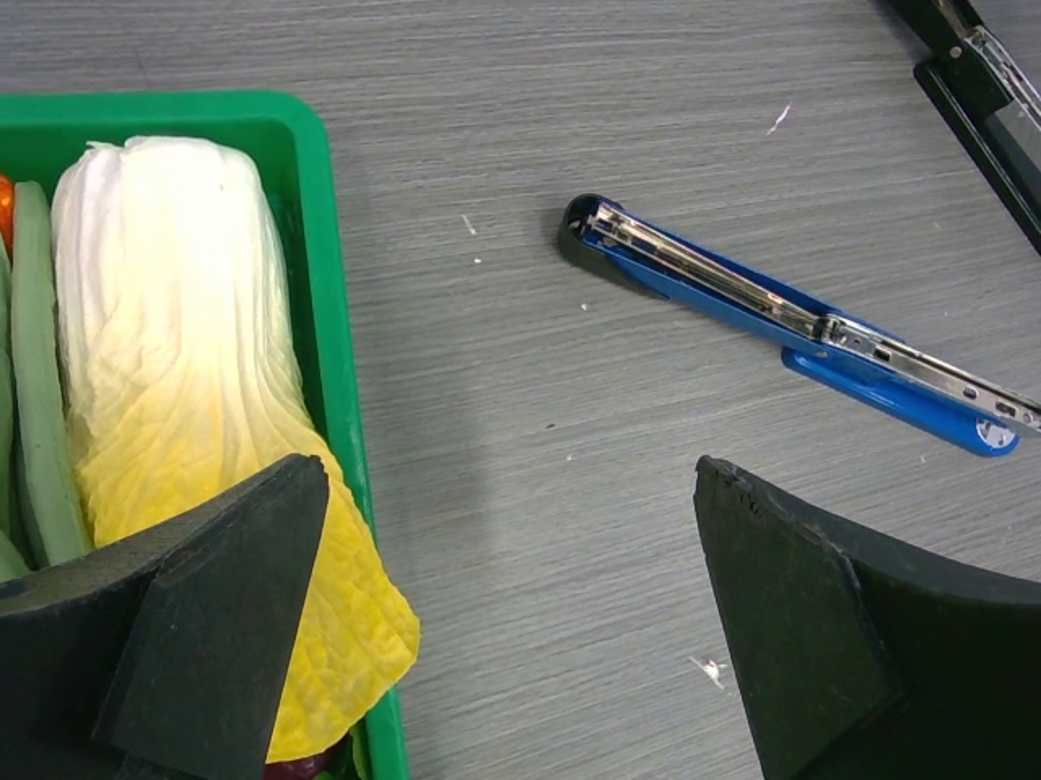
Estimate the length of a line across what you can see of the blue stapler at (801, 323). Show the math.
Real size ≈ 3.6 cm
Endpoints: (784, 362), (814, 297)
Size in pixels = √((814 - 784)² + (362 - 297)²) = 72 px
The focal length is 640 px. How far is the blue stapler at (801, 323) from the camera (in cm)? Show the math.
Depth = focal length × real size / size in pixels = 640 × 3.6 / 72 = 32.0 cm
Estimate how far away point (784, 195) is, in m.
0.344
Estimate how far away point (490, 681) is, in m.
0.283
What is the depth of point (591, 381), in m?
0.307
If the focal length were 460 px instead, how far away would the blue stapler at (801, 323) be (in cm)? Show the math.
Depth = focal length × real size / size in pixels = 460 × 3.6 / 72 = 23.0 cm
